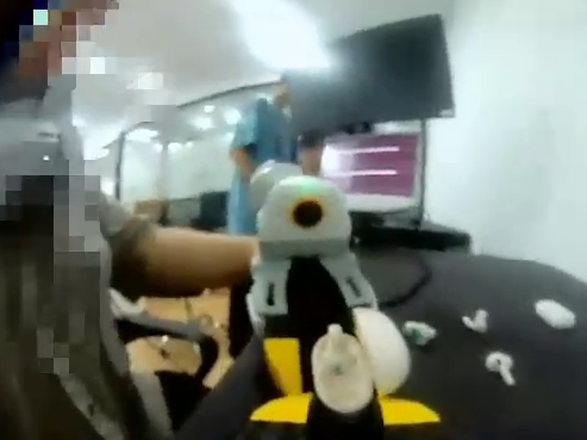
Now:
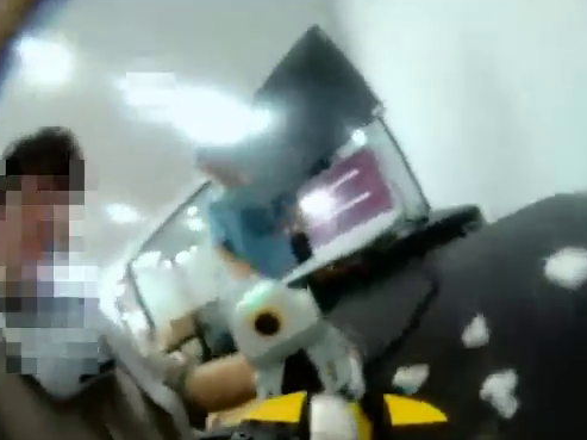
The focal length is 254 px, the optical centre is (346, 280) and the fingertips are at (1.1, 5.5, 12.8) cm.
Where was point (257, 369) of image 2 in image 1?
[262, 254]
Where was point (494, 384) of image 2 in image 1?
[499, 358]
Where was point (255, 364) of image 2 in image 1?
[264, 248]
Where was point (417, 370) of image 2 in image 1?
[426, 327]
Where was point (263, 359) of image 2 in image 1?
[278, 246]
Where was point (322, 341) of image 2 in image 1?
[343, 258]
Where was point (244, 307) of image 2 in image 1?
[290, 185]
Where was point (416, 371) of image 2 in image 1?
[426, 328]
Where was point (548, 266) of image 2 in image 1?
[539, 304]
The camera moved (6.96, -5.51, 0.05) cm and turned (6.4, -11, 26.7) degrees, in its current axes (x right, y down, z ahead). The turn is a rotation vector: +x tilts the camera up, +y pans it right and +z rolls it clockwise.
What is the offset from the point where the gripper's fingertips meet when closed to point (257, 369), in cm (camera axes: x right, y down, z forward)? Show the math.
Match in image 1: (262, 254)
Lens distortion: too large to triangulate
Depth by eye ≈ 22.1 cm
Right of the camera ≈ -8.4 cm
Down from the camera ≈ 8.4 cm
From the fingertips = (right, down, depth) - fingertips = (-8.4, 8.4, 22.1) - (1.1, 5.5, 12.8) = (-9.5, 2.9, 9.3) cm
Between the fingers? no
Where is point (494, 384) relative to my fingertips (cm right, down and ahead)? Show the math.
Match in image 1: (499, 358)
Lens distortion: too large to triangulate
Depth by eye ≈ 13.3 cm
Right of the camera ≈ 9.6 cm
Down from the camera ≈ 6.7 cm
From the fingertips = (right, down, depth) - fingertips = (9.6, 6.7, 13.3) - (1.1, 5.5, 12.8) = (8.5, 1.2, 0.5) cm
Between the fingers? no
